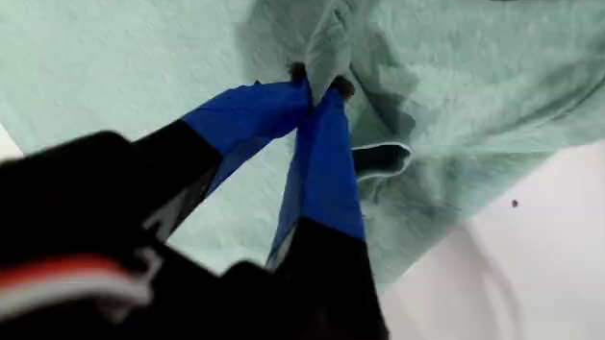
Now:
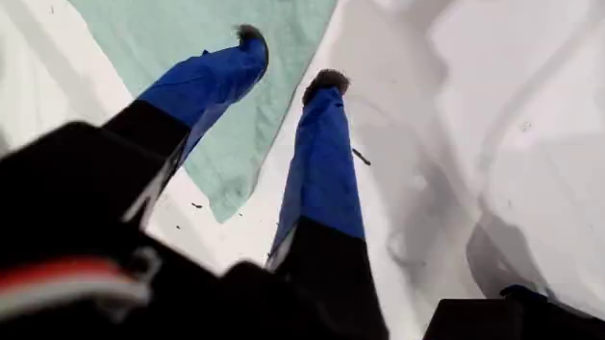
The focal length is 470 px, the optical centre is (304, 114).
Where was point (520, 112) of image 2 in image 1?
out of view
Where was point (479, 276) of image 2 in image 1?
out of view
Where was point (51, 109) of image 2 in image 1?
out of view
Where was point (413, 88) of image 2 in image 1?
out of view
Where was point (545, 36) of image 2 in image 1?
out of view
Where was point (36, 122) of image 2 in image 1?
out of view
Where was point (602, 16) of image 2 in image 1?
out of view
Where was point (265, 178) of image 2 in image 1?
out of view
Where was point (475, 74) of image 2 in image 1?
out of view
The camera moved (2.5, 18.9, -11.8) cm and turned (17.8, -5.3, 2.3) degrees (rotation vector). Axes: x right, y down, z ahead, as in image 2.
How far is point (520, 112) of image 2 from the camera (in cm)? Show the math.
In image 1: out of view, so can't triangulate
Depth ≈ 25.7 cm
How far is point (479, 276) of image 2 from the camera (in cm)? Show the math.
In image 1: out of view, so can't triangulate
Depth ≈ 28.1 cm
